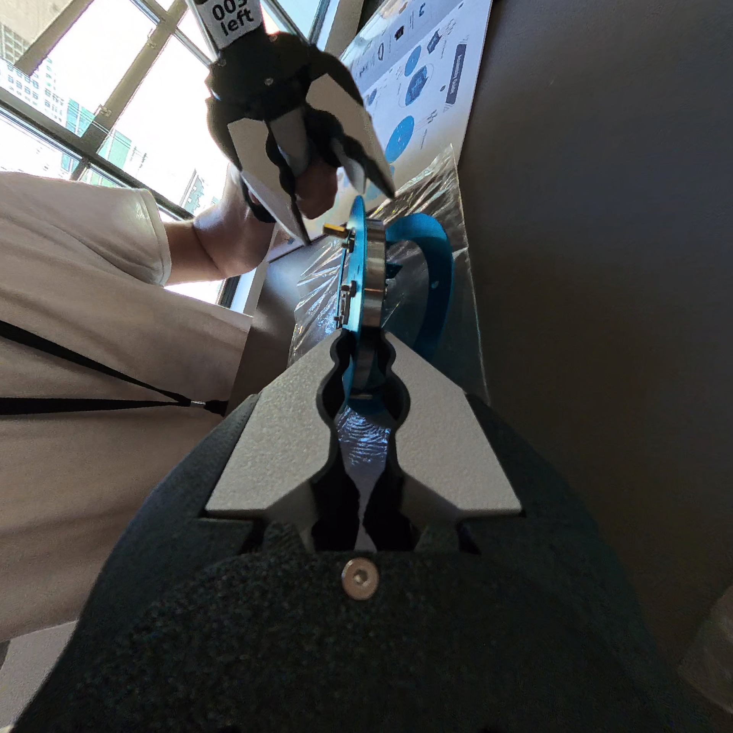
Distance of the point at (236, 184) from camera < 16 cm?
A) No B) Yes
Answer: A
Distance of the point at (563, 199) from camera < 30 cm?
A) Yes B) No
Answer: A
Distance of the point at (253, 377) from camera < 20 cm?
A) No B) Yes
Answer: A
Distance of the point at (375, 151) from camera < 25 cm?
A) No B) Yes
Answer: B
Distance of the point at (613, 415) from camera < 17 cm?
A) Yes B) No
Answer: A
Distance of the point at (428, 477) from camera < 10 cm?
A) No B) Yes
Answer: B
Less than 30 cm between the lens and the point at (536, 184)?
A) Yes B) No
Answer: A
